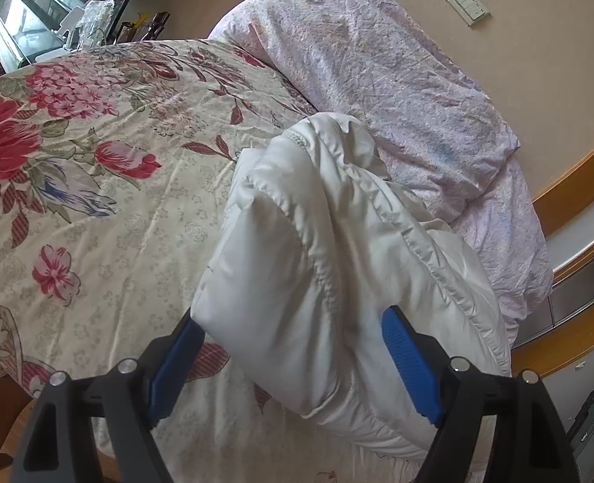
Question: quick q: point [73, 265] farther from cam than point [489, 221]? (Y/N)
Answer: N

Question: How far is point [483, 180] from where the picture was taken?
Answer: 49.1 cm

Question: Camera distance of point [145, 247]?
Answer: 13.0 cm

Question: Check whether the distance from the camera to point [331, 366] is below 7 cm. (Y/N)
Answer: N

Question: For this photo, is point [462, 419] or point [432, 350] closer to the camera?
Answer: point [462, 419]

